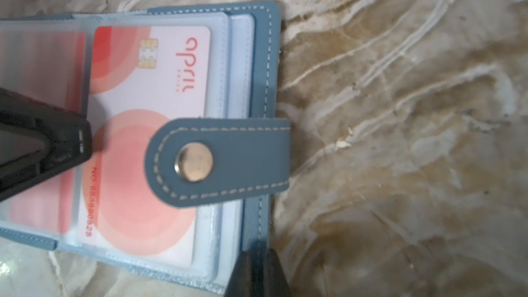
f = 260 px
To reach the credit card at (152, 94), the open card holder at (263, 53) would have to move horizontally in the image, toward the left.
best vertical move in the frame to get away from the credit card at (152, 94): down
